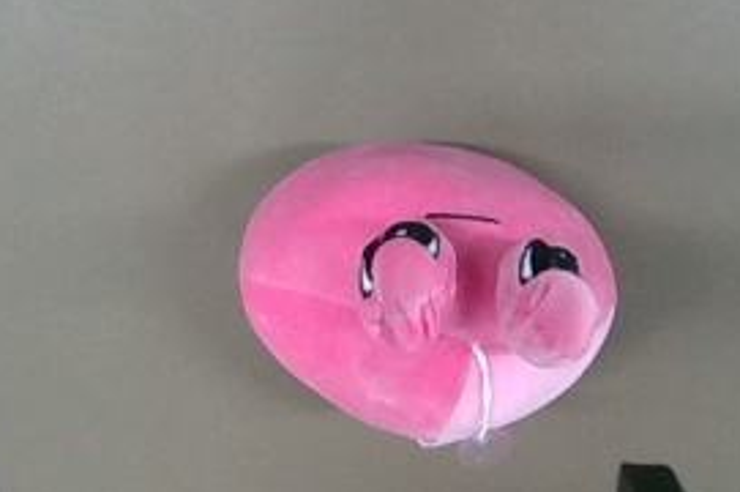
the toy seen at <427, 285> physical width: 0.184 meters
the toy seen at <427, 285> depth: 0.444 meters
